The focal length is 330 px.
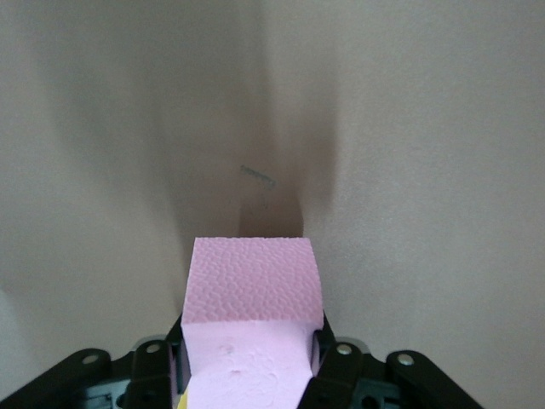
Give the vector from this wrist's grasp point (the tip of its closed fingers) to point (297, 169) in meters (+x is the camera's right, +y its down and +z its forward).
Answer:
(0.022, -0.082, 0.010)

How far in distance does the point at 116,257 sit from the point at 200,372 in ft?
0.336

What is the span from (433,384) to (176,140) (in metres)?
0.151

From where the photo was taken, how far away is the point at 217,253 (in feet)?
0.509

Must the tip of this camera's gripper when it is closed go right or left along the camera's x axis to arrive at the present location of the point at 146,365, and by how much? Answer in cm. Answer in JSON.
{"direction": "left", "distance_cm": 3.1}

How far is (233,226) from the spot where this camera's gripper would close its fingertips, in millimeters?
59

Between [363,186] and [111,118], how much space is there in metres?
0.136

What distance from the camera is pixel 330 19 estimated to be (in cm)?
14.7

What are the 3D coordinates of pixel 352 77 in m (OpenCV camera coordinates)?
(0.036, -0.062, 0.156)

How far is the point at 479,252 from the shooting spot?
0.185 m

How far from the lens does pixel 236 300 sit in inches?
5.12

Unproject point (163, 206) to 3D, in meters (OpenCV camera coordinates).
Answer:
(-0.063, -0.001, 0.186)

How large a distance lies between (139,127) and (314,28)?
0.099 m

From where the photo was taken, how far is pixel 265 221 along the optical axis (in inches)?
7.32

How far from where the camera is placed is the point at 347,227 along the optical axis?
18.4 cm

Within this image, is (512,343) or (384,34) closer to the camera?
(384,34)

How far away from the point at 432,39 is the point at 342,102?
0.047 metres

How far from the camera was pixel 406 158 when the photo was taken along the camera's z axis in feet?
0.552

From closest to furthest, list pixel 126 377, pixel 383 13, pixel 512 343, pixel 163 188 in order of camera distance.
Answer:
1. pixel 126 377
2. pixel 383 13
3. pixel 163 188
4. pixel 512 343

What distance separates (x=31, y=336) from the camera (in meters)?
0.228

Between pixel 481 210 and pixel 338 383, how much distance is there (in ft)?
0.440

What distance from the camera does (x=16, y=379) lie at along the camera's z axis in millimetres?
244

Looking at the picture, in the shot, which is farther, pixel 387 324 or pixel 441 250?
pixel 387 324

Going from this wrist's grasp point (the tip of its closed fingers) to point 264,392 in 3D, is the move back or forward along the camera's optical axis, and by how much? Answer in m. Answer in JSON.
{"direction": "back", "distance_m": 0.025}

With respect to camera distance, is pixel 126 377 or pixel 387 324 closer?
pixel 126 377

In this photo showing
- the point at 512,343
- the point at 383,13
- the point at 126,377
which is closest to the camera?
the point at 126,377

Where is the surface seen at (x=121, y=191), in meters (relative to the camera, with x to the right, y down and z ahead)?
(-0.086, -0.009, 0.184)
